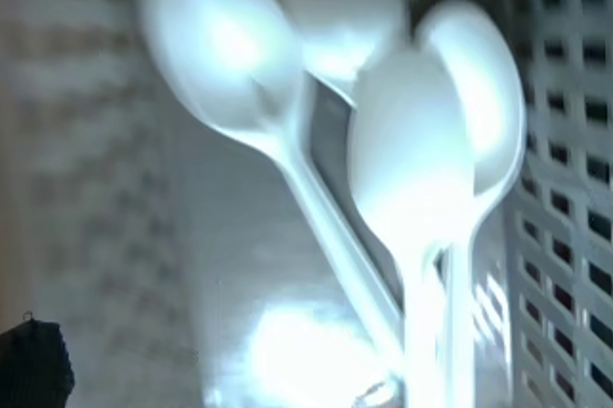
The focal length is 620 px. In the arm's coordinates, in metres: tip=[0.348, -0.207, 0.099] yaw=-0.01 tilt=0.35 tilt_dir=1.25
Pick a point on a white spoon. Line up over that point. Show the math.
White spoon: pixel (461, 35)
Spot straight below the gripper: (308, 205)
Error right in the image ≈ 0.041 m
Error up in the image ≈ 0.053 m
Image right, in the arm's axes = (cos(yaw), sin(yaw)) = (cos(-0.01), sin(-0.01)) = (1.000, -0.010)
Image up, in the arm's axes = (-sin(yaw), cos(yaw)) = (0.010, 1.000)
Move = error right × image right + error up × image up = 0.041 × (1.000, -0.010) + 0.053 × (0.010, 1.000) = (0.042, 0.053) m
New position = tip + move = (0.348, -0.207) + (0.042, 0.053) = (0.390, -0.154) m
Length of the move = √(0.042² + 0.053²) = 0.068 m
Already lined up (within 0.02 m)? 0.068 ≥ 0.02, so no
